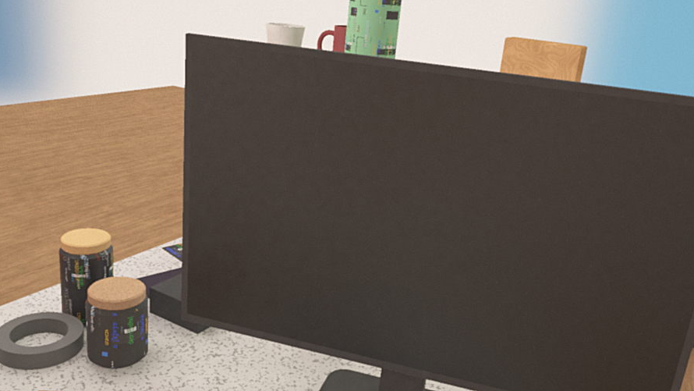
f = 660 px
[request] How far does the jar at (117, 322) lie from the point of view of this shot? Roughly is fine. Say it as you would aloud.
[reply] eighty-seven centimetres
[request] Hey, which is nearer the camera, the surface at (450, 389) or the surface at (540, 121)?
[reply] the surface at (540, 121)
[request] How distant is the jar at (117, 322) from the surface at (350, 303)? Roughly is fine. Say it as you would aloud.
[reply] thirty-two centimetres
